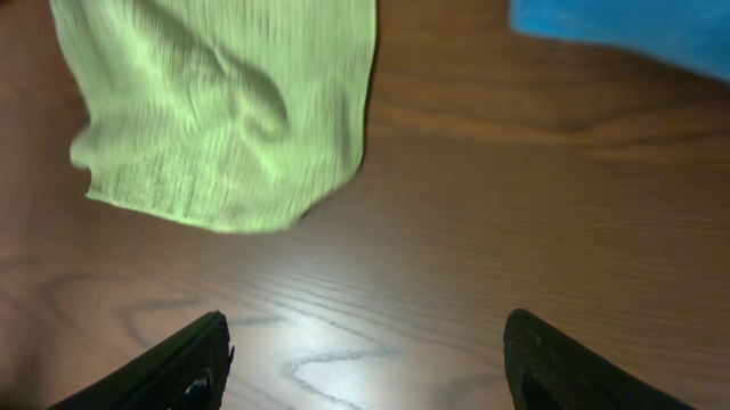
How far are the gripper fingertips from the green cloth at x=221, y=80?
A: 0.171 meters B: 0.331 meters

B

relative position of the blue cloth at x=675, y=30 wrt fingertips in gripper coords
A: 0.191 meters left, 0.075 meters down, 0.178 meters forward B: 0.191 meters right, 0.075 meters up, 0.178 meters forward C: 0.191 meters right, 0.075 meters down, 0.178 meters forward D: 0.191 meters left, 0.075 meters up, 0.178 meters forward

B

